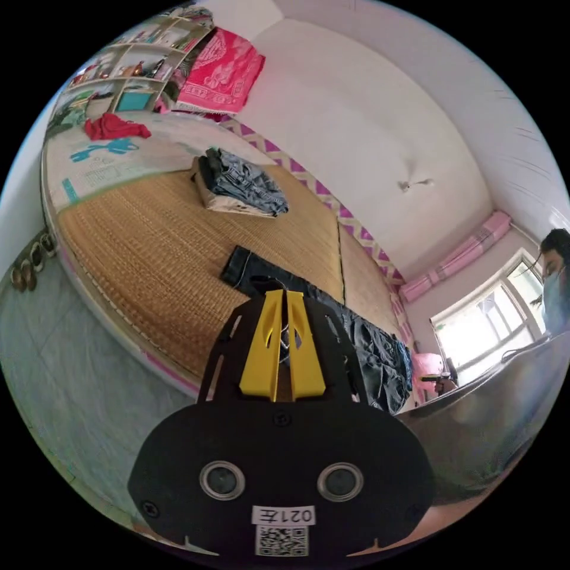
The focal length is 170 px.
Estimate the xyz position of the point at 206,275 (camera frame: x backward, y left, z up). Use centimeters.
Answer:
(-43.9, 22.4, 4.2)

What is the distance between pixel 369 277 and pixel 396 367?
3.207 ft

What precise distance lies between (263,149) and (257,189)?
1.868 m

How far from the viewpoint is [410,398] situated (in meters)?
0.909

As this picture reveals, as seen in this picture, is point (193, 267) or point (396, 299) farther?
point (396, 299)

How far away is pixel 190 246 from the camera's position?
450 mm

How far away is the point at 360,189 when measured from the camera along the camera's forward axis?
186.2cm

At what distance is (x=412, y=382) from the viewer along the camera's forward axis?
1089mm

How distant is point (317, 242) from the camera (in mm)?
1112

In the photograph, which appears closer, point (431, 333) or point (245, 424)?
point (245, 424)

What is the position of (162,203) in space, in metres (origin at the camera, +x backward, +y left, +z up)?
(-0.447, 0.437, 0.306)

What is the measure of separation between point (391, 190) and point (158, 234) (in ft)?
8.227

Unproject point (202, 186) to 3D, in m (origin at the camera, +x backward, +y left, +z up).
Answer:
(-0.570, 0.350, 0.431)

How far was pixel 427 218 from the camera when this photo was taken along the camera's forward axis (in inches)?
70.31

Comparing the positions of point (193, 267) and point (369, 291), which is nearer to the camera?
point (193, 267)

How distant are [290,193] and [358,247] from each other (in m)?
1.233

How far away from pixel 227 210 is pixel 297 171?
180.7 centimetres

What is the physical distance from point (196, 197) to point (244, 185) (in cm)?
20.6

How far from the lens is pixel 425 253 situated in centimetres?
213.4

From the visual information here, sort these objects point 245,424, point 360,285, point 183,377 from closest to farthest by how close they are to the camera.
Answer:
point 245,424
point 183,377
point 360,285

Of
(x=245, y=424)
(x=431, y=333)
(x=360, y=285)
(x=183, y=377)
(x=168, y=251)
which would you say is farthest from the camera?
(x=431, y=333)

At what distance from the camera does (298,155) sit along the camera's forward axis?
176.4cm

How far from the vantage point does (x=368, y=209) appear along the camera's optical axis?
200.7cm
